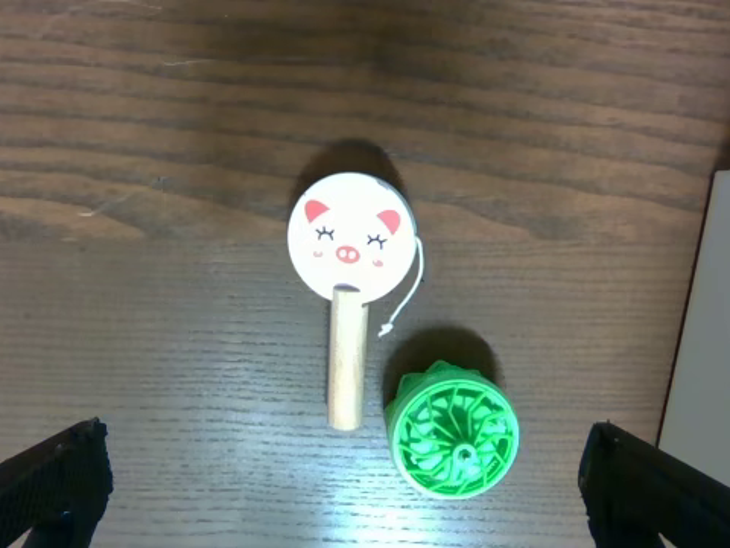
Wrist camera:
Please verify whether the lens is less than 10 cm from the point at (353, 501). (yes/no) no
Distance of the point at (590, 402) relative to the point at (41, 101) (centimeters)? 26.4 cm
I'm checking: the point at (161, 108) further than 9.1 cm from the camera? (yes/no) yes
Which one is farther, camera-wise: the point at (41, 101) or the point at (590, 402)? the point at (590, 402)
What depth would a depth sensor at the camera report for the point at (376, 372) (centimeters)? 21.5 cm
